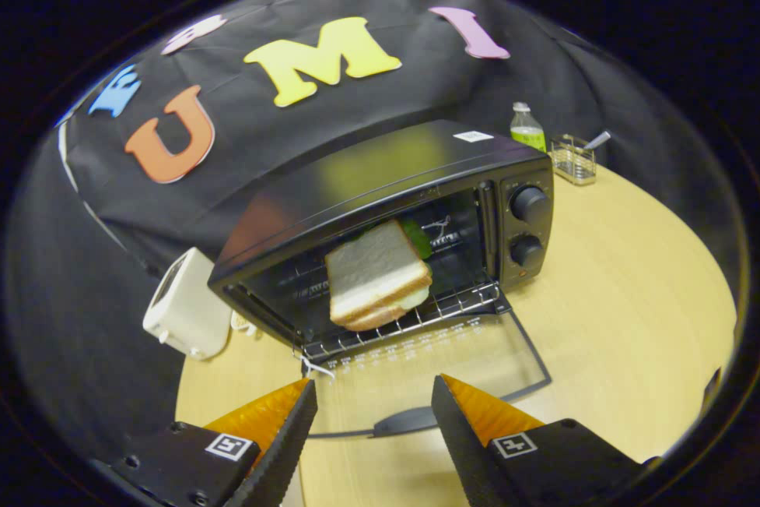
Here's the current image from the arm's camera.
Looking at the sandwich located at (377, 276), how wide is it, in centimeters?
10.3 cm
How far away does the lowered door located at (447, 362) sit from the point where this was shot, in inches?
10.6 in
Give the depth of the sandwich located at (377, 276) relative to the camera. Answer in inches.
9.6 in
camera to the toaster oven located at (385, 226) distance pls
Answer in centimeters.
29.3 cm
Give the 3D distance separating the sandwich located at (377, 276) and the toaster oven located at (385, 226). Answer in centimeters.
8.7 cm
